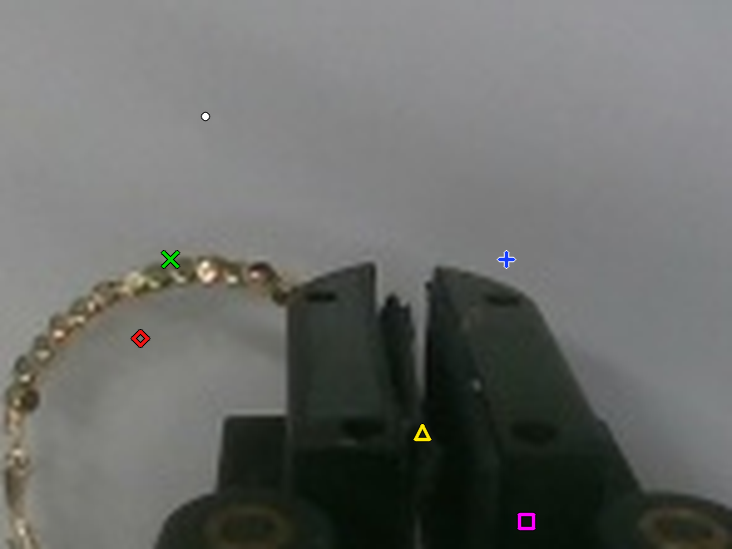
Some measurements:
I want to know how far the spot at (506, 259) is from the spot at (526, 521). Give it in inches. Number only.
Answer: 2
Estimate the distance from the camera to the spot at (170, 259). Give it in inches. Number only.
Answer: 5
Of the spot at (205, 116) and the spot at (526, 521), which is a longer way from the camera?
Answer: spot at (205, 116)
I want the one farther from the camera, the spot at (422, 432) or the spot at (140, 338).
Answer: spot at (140, 338)
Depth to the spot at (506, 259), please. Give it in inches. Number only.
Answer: 5
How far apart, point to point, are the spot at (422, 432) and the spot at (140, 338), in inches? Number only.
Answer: 2
